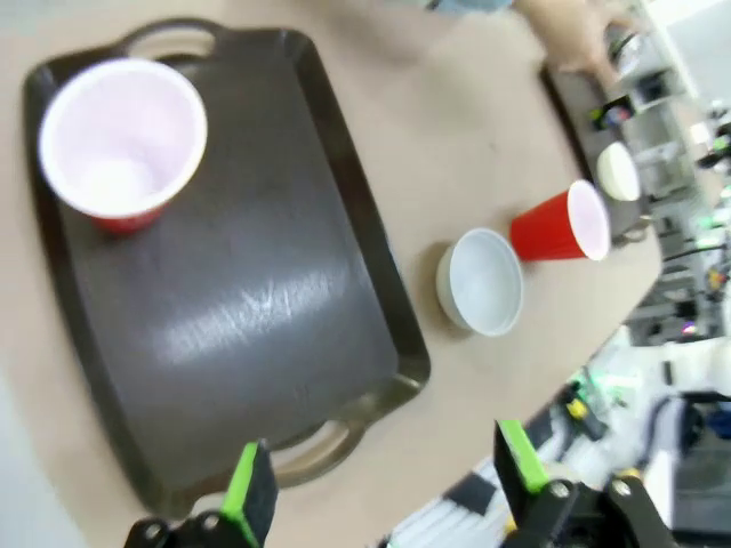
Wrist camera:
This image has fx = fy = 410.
Input: Is the distance from the camera to the spot at pixel (491, 158) smaller than the distance from the camera to the spot at pixel (386, 494)? (Y/N)
Output: N
Input: What distance is the spot at pixel (300, 285) from the camera at? Give it in inches.
Output: Looks like 14.3 inches.
Input: how far away is the spot at pixel (119, 418) from the camera in this shot
Give it in inches.
Output: 10.6 inches or so.
Input: Say how far the spot at pixel (178, 400) is from the spot at pixel (386, 494). Give it in inches.
Output: Close to 9.1 inches.
Input: In this image, is the spot at pixel (425, 98) over 50 inches away from the camera? (Y/N)
Output: N
Input: Give the depth of the spot at pixel (473, 235) relative to the camera. Give it in inches.
Output: Its depth is about 16.9 inches.
Input: Let me know the depth of the spot at pixel (178, 400). Give it in inches.
Output: Approximately 11.7 inches.
Input: Calculate the distance from the spot at pixel (473, 235) to the spot at pixel (300, 285). Give it in inches.
Output: The distance is about 7.6 inches.
